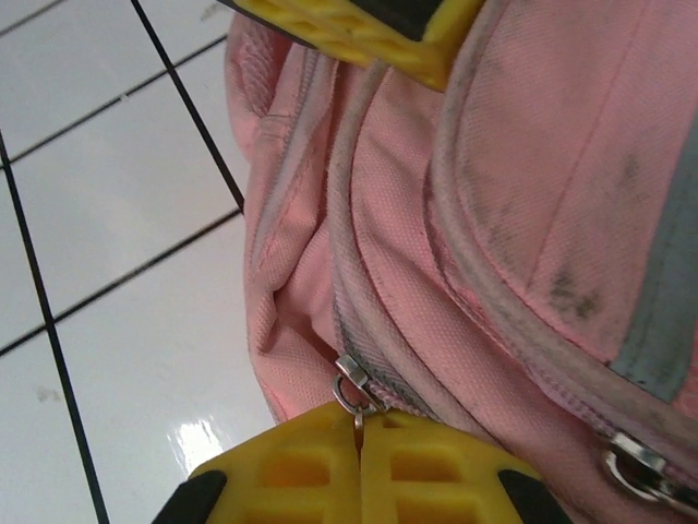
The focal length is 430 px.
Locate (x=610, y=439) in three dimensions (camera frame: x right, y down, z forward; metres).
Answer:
(0.043, 0.029, 0.071)

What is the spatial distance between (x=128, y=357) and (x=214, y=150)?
0.331 feet

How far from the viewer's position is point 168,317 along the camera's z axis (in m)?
0.180

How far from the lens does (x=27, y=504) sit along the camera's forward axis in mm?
164

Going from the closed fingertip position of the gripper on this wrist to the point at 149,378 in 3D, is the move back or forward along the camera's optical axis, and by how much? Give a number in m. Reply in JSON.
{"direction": "forward", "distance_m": 0.079}

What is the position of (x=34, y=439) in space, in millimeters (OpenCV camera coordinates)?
(-127, 70, 172)

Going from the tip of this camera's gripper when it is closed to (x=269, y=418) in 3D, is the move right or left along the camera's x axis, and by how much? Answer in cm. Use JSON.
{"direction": "left", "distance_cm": 3.1}

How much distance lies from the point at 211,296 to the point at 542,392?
0.459ft

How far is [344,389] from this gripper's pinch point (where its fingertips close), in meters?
0.010

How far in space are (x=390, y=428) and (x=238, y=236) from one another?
0.129 meters

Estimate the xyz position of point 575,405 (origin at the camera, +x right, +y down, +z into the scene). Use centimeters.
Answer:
(3.8, 2.3, 7.2)

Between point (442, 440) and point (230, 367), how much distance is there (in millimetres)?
115

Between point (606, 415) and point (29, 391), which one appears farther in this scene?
point (29, 391)

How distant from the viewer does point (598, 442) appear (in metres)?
0.071

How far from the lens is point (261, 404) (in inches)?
6.36

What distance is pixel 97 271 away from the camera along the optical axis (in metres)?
0.193

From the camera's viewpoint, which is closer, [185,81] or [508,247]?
[508,247]

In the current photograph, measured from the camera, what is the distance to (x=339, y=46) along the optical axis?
4.21 inches

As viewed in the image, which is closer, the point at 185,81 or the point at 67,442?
the point at 67,442

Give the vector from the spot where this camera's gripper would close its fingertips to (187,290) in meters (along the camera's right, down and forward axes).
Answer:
(-0.071, -0.024, 0.089)

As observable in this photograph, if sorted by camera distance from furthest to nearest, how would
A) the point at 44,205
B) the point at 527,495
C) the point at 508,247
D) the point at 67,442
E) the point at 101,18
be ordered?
the point at 101,18
the point at 44,205
the point at 67,442
the point at 508,247
the point at 527,495

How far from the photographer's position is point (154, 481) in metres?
0.159

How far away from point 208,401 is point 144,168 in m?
0.118

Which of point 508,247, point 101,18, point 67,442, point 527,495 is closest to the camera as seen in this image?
point 527,495

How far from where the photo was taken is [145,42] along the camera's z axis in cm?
23.8

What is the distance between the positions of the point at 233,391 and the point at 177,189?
9.8 centimetres

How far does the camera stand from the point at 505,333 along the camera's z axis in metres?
0.075
